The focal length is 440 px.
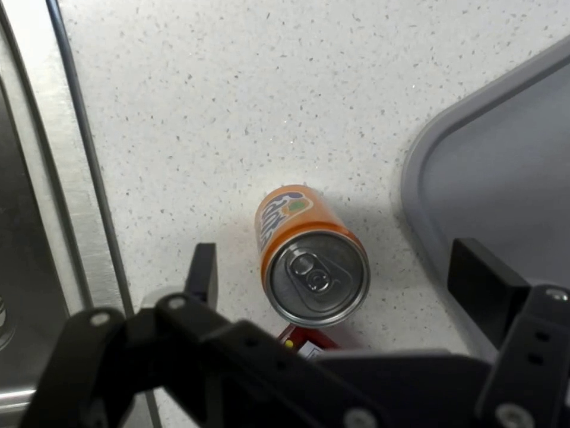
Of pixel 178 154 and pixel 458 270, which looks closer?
pixel 458 270

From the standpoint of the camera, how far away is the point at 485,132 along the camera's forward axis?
0.32 metres

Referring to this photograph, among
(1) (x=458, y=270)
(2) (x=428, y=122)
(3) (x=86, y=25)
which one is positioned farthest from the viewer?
(2) (x=428, y=122)

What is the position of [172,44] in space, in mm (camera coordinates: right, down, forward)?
(-75, -112, 283)

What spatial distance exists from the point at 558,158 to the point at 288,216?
21.8 centimetres

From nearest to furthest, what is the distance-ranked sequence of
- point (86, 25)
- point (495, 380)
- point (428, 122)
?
point (495, 380)
point (86, 25)
point (428, 122)

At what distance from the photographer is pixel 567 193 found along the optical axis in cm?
34.1

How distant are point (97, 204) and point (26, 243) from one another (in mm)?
179

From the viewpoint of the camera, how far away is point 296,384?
80mm

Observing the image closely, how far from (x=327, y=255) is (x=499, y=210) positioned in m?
0.18

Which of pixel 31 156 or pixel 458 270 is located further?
pixel 31 156

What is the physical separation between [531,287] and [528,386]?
57mm

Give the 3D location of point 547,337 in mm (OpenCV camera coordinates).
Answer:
(56, 27, 98)

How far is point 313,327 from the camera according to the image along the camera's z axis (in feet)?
0.76

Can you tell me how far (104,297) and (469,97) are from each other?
0.30 metres

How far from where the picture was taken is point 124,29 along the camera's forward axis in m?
0.28

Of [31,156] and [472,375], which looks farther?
[31,156]

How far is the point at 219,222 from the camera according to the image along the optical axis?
31.9cm

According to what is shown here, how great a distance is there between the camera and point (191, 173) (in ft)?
1.01

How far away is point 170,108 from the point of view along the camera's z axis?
0.965 ft

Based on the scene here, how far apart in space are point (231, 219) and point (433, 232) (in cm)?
14.9

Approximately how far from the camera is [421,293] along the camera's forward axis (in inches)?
13.78

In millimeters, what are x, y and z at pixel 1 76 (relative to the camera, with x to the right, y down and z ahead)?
(-189, -91, 277)
